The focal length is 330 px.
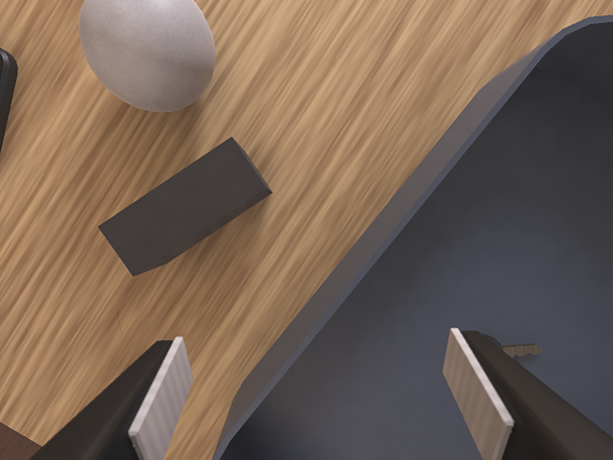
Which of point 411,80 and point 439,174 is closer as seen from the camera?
point 439,174

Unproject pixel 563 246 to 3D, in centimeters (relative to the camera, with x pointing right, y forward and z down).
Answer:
(14.1, 18.1, 0.9)

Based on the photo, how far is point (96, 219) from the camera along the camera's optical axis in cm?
17.8

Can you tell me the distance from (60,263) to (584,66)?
0.948 feet

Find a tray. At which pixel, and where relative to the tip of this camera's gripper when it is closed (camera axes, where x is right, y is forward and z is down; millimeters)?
(463, 269), offset (83, 102, -8)

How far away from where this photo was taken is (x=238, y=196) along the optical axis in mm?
142

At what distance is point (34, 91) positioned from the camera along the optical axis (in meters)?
0.173

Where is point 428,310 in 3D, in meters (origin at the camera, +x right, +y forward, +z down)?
(0.067, 0.181, 0.044)

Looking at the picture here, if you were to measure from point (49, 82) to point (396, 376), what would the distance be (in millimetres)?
244

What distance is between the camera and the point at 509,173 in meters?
0.178

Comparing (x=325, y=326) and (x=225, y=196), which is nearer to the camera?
(x=225, y=196)

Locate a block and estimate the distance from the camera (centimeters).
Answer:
(186, 208), 14.2 centimeters

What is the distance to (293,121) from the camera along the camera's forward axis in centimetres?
17.7

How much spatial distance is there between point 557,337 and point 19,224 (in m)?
0.301

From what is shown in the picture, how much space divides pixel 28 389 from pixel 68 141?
0.138m

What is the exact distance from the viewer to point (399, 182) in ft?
0.591

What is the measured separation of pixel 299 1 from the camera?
0.174 m

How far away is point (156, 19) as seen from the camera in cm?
12.3

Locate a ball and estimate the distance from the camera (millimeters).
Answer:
(148, 51), 125 millimeters
